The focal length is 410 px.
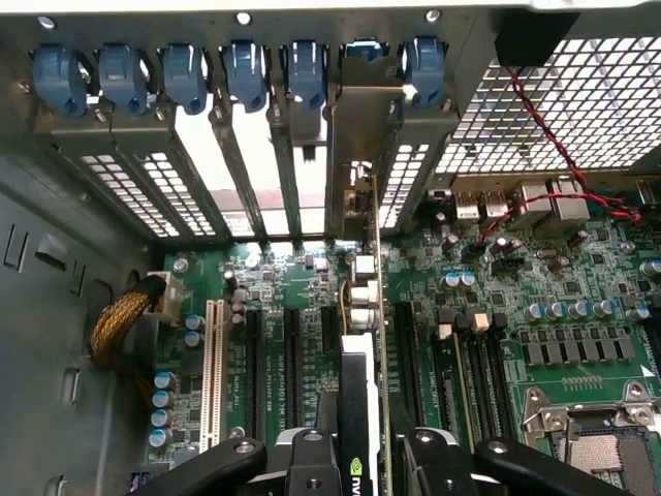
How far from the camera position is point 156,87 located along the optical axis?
0.14 m

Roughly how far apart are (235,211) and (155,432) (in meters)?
0.12

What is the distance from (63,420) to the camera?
0.15 meters

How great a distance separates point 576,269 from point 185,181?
22.4cm

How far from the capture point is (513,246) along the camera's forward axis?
0.23m

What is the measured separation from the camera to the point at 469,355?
0.718 feet

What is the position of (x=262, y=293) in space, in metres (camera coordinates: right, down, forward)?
(-0.038, 0.023, 0.232)

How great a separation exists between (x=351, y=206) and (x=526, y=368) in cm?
13.1

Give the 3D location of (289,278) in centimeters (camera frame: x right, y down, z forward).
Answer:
(-2.3, 1.5, 23.5)

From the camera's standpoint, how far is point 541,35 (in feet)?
0.39

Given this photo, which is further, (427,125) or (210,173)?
(210,173)

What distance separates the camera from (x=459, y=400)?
0.21m

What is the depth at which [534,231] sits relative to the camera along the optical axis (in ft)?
0.81

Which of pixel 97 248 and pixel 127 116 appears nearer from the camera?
pixel 127 116

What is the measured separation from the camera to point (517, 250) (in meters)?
0.24

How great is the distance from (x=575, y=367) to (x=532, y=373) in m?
0.03
